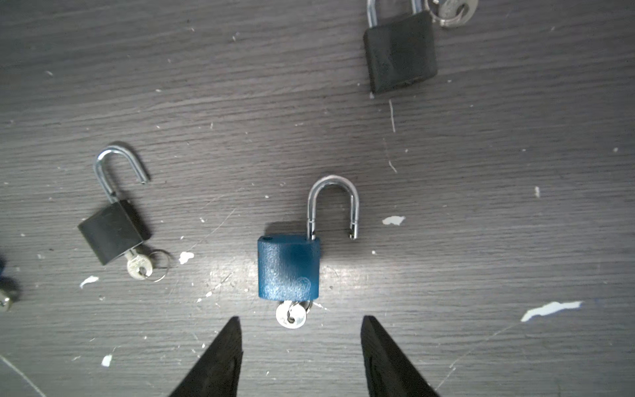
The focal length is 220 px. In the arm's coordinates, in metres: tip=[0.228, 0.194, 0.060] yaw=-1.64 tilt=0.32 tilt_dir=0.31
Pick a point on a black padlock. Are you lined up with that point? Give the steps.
Black padlock: at (400, 42)
Going straight down, the gripper lands at: (308, 281)
Offset right in the picture ≈ 0.045 m
Offset up in the picture ≈ 0.119 m
Picture right, in the arm's axes = (cos(yaw), sin(yaw)) = (cos(-1.64), sin(-1.64)) = (-0.069, -0.998)
Picture up, in the arm's axes = (-sin(yaw), cos(yaw)) = (0.998, -0.069)
Move = offset right × picture right + offset up × picture up = 0.045 × (-0.069, -0.998) + 0.119 × (0.998, -0.069) = (0.116, -0.053) m
New position = tip + move = (0.228, 0.194) + (0.116, -0.053) = (0.344, 0.141) m
Length of the move = √(0.116² + (-0.053)²) = 0.128 m
Lined up (within 0.02 m)? 0.128 ≥ 0.02, so no
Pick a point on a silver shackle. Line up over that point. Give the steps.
Silver shackle: at (331, 179)
Going straight down, the gripper lands at: (308, 281)
Offset right in the picture ≈ 0.012 m
Offset up in the picture ≈ 0.055 m
Picture right, in the arm's axes = (cos(yaw), sin(yaw)) = (cos(-1.64), sin(-1.64)) = (-0.069, -0.998)
Picture up, in the arm's axes = (-sin(yaw), cos(yaw)) = (0.998, -0.069)
Move = offset right × picture right + offset up × picture up = 0.012 × (-0.069, -0.998) + 0.055 × (0.998, -0.069) = (0.054, -0.016) m
New position = tip + move = (0.228, 0.194) + (0.054, -0.016) = (0.282, 0.178) m
Length of the move = √(0.054² + (-0.016)²) = 0.056 m
Already lined up (within 0.02 m)? 0.056 ≥ 0.02, so no
